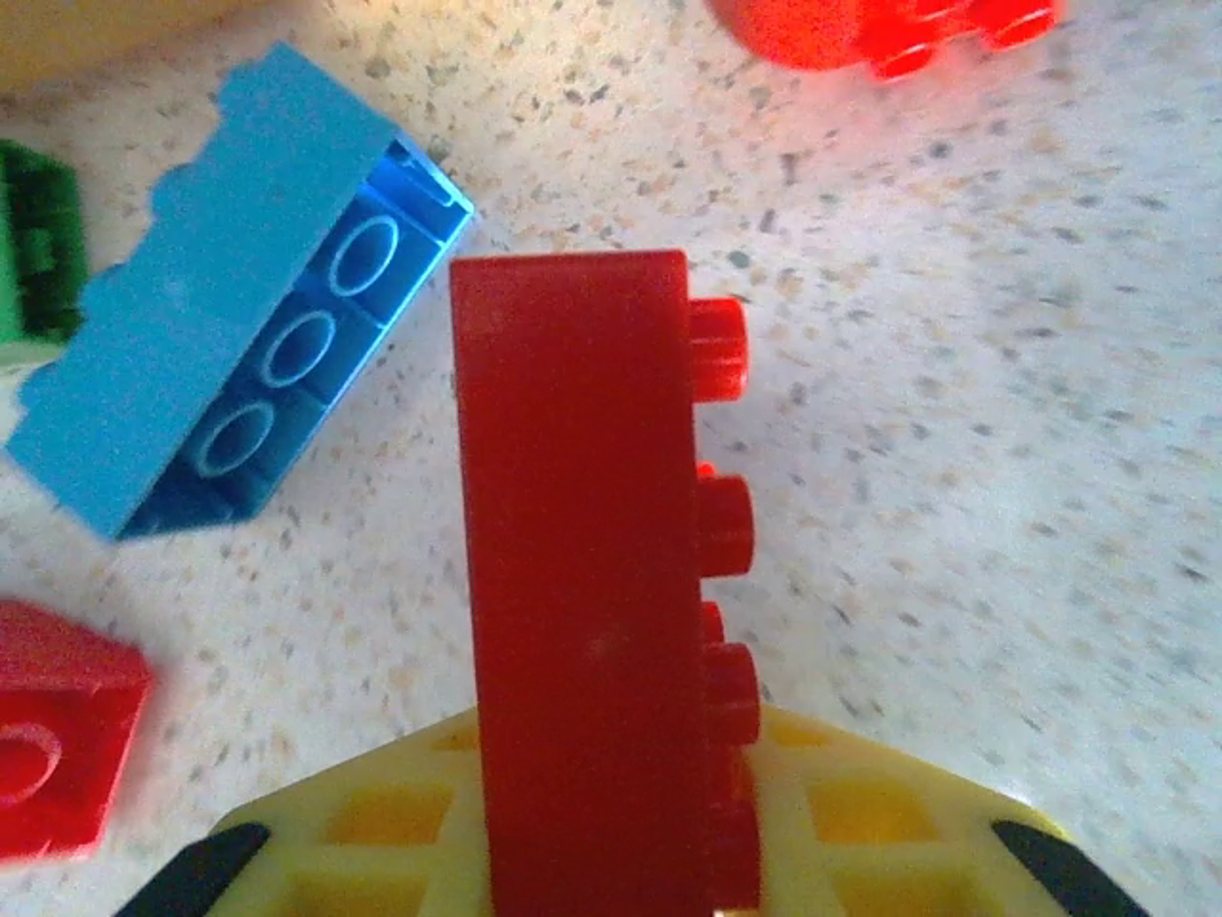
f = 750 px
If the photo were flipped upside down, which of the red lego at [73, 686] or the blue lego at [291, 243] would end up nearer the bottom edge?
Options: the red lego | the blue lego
the blue lego
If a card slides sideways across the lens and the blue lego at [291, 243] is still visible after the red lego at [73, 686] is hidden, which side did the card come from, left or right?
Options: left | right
left
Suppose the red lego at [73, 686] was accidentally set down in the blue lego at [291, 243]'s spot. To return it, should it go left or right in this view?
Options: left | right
left
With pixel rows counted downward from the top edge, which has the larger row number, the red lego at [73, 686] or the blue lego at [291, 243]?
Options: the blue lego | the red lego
the red lego
